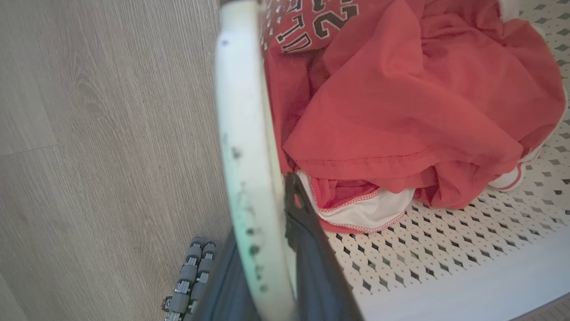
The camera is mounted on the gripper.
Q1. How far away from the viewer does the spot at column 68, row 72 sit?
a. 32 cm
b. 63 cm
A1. a

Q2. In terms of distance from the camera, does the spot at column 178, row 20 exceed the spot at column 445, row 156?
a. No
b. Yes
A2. b

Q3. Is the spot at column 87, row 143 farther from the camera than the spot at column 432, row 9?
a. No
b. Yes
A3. b

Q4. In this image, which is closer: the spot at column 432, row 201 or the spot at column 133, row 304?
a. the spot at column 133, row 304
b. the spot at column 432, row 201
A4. b

